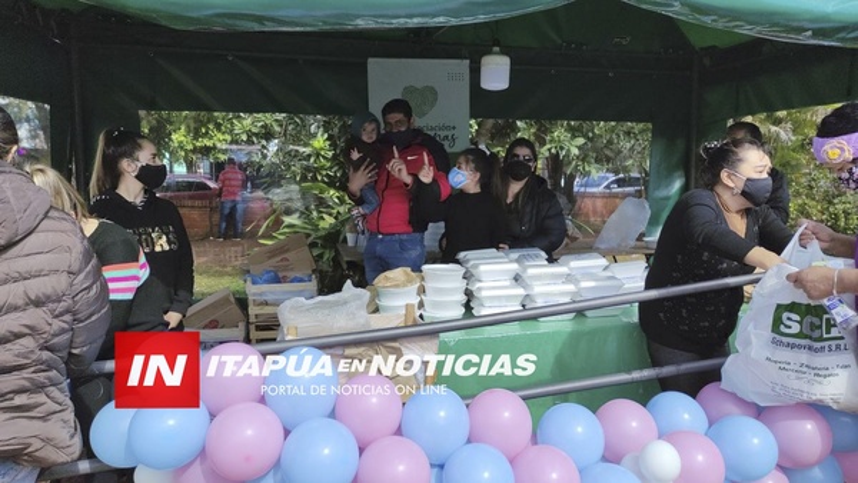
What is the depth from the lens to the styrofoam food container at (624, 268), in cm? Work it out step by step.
Opposite edges: (605, 270), (647, 265)
Real span across the line of sight ≈ 23.0 cm
Span in pixels = √((647 - 605)² + (270 - 265)²) = 42 px
Focal length ≈ 600 px
Depth = focal length × real span / span in pixels = 600 × 23.0 / 42 = 328.6 cm
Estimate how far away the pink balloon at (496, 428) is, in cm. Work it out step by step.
Opposite edges: (507, 389), (507, 459)
Real span across the line of sight ≈ 22.4 cm
Span in pixels = 459 - 389 = 70 px
Depth = focal length × real span / span in pixels = 600 × 22.4 / 70 = 192.0 cm
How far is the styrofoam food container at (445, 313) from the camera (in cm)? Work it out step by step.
Opposite edges: (421, 315), (464, 313)
Real span across the line of sight ≈ 20.9 cm
Span in pixels = √((464 - 421)² + (315 - 313)²) = 43 px
Depth = focal length × real span / span in pixels = 600 × 20.9 / 43 = 291.6 cm
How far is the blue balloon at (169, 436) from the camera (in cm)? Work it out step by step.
Opposite edges: (128, 435), (206, 435)
Real span across the line of sight ≈ 21.8 cm
Span in pixels = 206 - 128 = 78 px
Depth = focal length × real span / span in pixels = 600 × 21.8 / 78 = 167.7 cm
